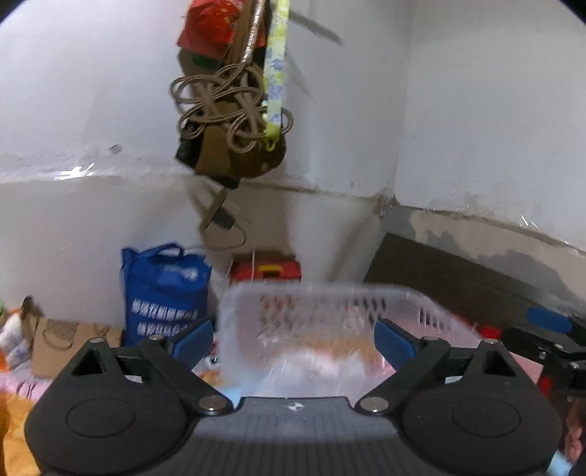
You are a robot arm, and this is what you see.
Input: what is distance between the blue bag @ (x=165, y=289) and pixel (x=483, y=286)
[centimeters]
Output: 109.3 centimeters
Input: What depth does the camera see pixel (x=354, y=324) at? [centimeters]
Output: 39.2 centimeters
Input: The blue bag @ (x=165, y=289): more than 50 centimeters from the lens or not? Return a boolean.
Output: True
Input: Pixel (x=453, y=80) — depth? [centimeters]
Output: 92.0 centimeters
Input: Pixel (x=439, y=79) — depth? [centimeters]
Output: 98.2 centimeters
